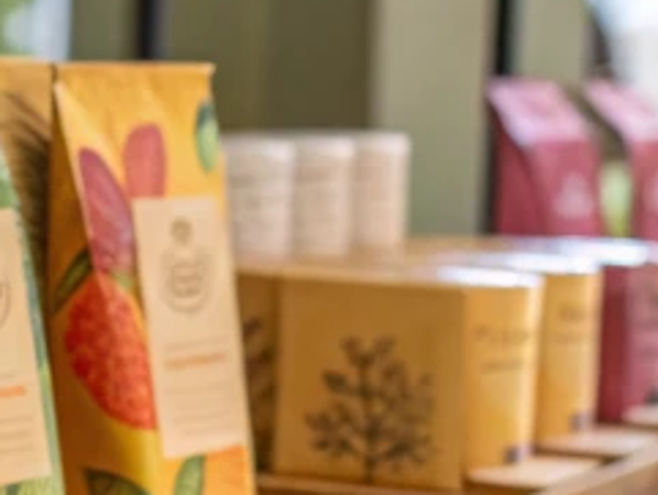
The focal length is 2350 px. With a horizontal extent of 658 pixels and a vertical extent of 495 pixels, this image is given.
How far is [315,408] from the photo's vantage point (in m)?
1.53

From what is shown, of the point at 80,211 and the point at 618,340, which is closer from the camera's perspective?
the point at 80,211

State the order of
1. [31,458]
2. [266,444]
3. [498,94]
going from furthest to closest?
1. [498,94]
2. [266,444]
3. [31,458]

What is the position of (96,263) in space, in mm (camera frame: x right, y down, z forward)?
(-118, 8, 1196)

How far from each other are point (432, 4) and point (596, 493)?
0.87 meters

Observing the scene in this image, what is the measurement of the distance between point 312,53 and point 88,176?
3.68 feet

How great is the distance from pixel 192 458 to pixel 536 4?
132 centimetres

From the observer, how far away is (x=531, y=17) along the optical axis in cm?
247

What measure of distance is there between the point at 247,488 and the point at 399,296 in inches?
9.0

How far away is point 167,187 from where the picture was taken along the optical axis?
1.26m

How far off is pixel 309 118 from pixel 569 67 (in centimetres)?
36

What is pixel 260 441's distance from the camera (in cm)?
157

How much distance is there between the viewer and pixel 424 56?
234 centimetres

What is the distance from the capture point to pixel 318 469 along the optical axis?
153cm

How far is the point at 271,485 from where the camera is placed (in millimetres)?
1523

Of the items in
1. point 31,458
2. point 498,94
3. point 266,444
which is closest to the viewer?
point 31,458

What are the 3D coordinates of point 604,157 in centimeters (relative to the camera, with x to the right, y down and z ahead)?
(24, -8, 214)

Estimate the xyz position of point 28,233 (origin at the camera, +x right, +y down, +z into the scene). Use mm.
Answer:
(-156, -7, 1214)

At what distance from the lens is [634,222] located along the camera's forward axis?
2.10 m

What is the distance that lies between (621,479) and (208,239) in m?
0.44

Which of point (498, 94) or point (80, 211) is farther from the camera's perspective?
point (498, 94)

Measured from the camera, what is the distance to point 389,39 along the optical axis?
228 cm

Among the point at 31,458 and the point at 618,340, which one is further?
the point at 618,340
